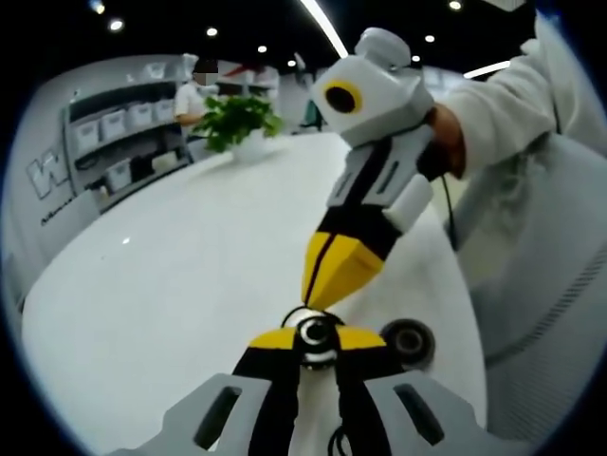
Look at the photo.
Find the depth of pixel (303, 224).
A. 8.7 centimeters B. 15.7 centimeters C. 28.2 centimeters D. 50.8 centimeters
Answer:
C. 28.2 centimeters
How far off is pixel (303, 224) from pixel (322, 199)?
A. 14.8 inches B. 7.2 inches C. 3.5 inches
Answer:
C. 3.5 inches
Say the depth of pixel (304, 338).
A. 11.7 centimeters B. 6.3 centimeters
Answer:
A. 11.7 centimeters
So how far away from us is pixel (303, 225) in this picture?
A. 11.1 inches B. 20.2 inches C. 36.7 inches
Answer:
A. 11.1 inches
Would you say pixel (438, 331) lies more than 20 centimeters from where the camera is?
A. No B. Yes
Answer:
A. No
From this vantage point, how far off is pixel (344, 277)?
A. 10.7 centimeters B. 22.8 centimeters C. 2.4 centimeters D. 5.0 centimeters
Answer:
A. 10.7 centimeters
